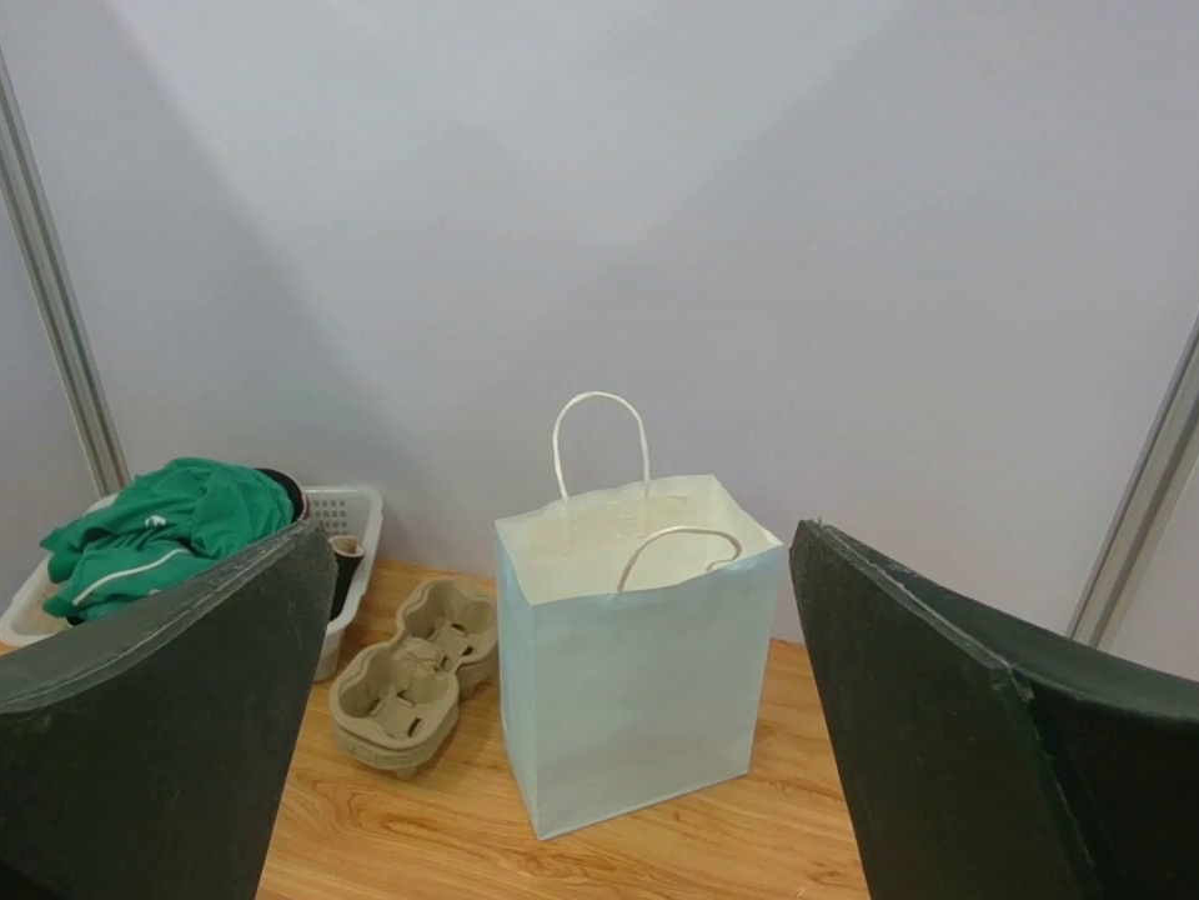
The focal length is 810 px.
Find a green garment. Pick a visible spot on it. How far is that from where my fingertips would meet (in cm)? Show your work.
Where the fingertips would meet: pixel (563, 539), depth ≈ 14.9 cm
Green garment: pixel (202, 508), depth ≈ 78.5 cm
Forward = object depth − fingertip depth = 78.5 − 14.9 = 63.6 cm
Right of the fingertips ≈ -35.5 cm
Down from the fingertips ≈ 4.3 cm
Straight-line distance = √(forward² + right² + down²) = √(63.6² + (-35.5)² + 4.3²) = 73.0 cm
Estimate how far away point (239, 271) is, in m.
0.905
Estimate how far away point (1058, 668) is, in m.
0.079
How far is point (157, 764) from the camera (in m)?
0.087
